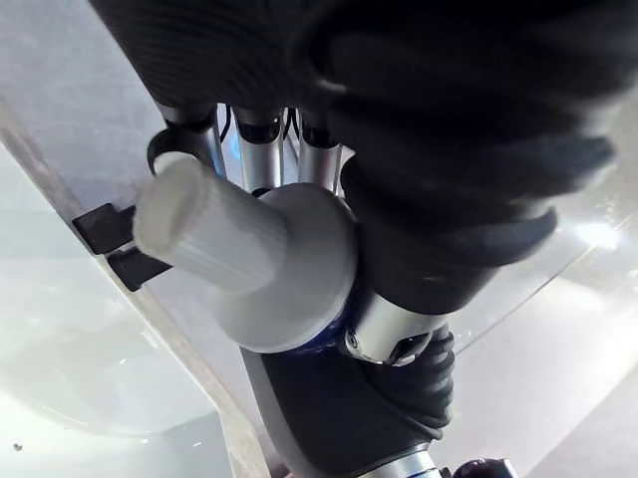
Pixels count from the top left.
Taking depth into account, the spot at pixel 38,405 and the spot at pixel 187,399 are 142 mm apart.
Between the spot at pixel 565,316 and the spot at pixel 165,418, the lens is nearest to the spot at pixel 165,418.
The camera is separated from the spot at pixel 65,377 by 285 mm.
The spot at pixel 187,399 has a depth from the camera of 368 mm.
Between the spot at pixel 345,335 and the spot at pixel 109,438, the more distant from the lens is the spot at pixel 109,438.
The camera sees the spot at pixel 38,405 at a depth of 271 mm.
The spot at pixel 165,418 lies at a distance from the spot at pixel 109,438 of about 57 mm.
